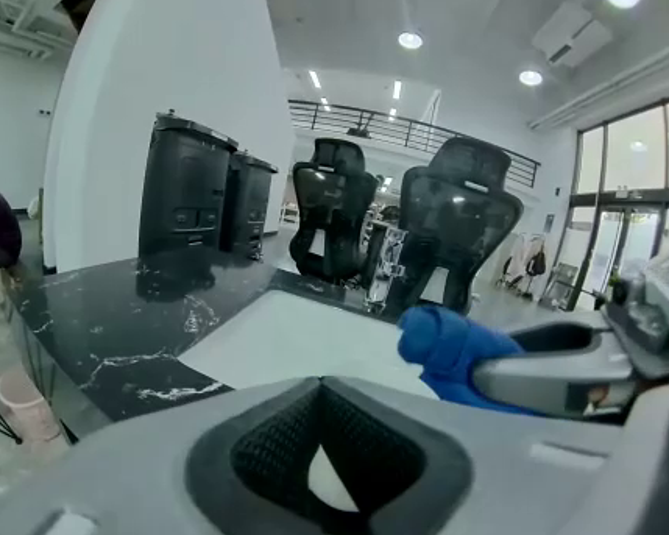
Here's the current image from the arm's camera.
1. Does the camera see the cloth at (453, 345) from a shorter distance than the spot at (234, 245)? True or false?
true
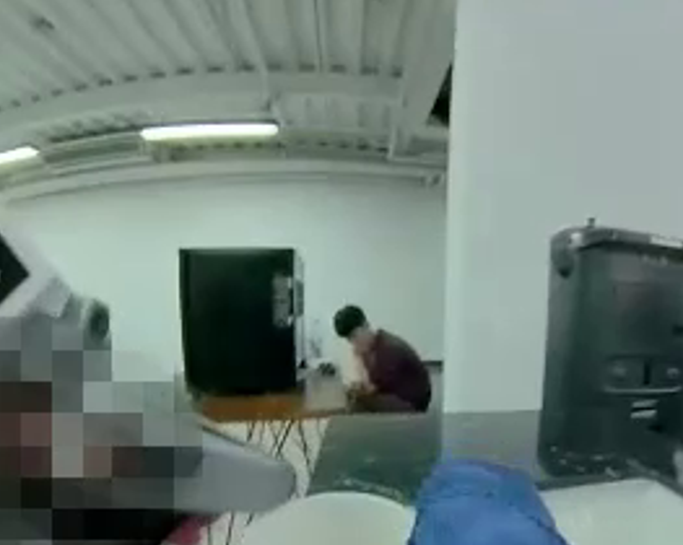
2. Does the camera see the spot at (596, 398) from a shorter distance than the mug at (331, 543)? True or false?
false
